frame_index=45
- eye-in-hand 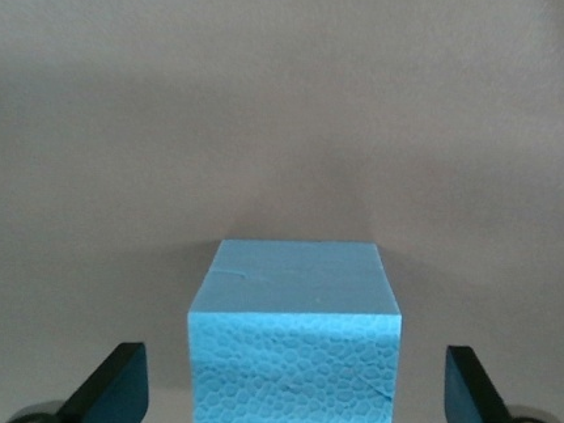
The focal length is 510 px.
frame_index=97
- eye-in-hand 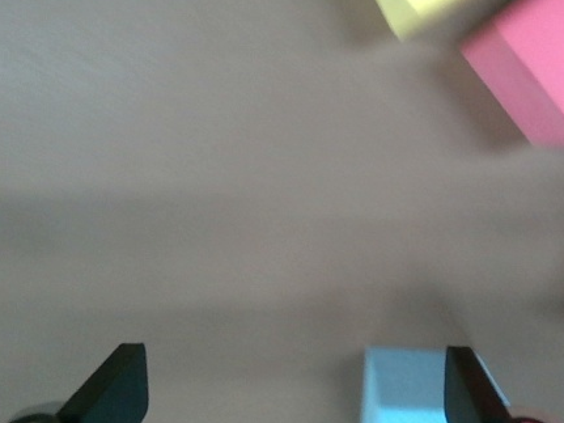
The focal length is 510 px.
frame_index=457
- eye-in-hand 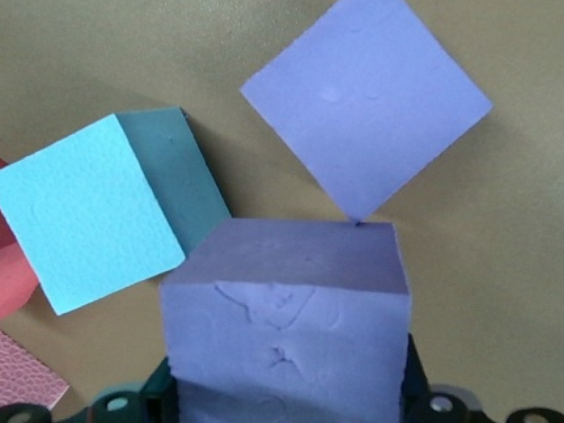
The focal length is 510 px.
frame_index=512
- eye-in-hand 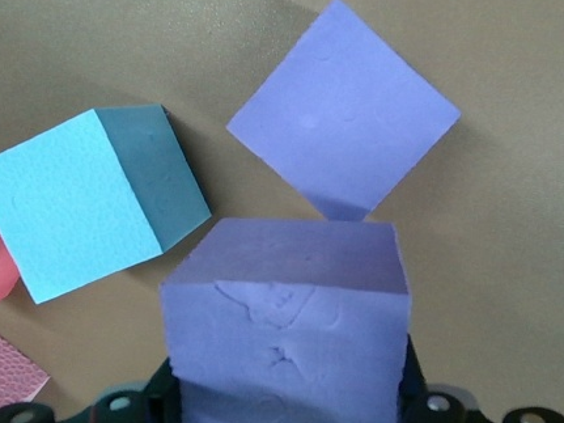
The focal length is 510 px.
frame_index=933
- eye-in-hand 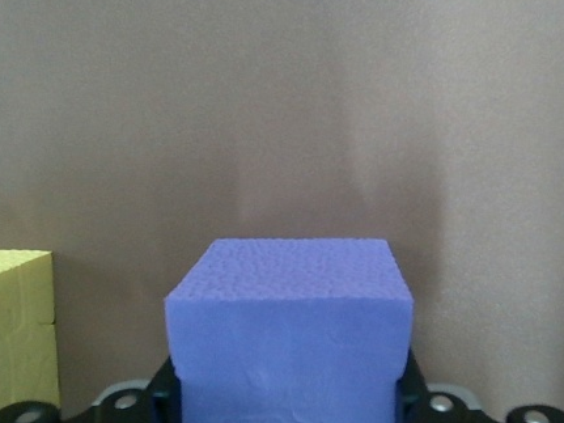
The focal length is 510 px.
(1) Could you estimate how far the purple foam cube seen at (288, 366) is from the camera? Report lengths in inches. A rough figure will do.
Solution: 5 inches.
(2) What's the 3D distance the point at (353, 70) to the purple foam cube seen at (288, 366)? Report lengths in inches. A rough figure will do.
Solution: 4 inches.
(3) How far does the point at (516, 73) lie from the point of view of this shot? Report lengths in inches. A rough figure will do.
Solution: 6 inches.
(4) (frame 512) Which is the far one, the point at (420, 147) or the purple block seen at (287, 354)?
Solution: The point at (420, 147).
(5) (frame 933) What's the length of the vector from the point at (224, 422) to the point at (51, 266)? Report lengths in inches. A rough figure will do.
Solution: 4 inches.
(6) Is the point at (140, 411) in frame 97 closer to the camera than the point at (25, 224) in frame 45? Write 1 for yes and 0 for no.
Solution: 1
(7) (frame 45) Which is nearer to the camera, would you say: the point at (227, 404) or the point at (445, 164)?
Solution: The point at (227, 404).
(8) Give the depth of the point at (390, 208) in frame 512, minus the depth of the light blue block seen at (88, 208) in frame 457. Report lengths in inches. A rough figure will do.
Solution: 2 inches.
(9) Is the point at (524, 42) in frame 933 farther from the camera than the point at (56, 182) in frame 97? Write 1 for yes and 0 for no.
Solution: 0
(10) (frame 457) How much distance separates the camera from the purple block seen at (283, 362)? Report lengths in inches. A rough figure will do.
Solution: 5 inches.
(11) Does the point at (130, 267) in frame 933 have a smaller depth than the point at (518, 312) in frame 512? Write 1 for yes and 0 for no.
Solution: 1
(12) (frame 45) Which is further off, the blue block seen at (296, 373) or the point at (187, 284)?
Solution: The point at (187, 284).
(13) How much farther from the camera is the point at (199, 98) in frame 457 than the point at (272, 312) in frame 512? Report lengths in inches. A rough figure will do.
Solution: 5 inches.
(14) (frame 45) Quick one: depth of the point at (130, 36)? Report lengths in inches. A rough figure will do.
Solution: 7 inches.
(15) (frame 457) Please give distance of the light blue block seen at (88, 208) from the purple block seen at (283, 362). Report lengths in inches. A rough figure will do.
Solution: 4 inches.
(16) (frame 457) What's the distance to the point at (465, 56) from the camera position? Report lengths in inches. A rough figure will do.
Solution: 8 inches.
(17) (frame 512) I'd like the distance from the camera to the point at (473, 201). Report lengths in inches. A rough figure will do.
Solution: 9 inches.
